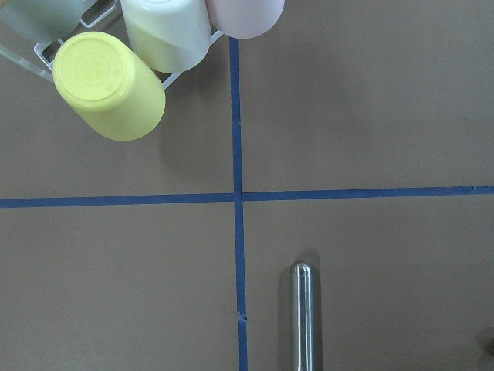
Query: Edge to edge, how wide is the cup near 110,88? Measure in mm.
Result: 60 millimetres.
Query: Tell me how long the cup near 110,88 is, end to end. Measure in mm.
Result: 94 millimetres.
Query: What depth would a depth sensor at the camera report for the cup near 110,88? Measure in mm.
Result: 248 millimetres.
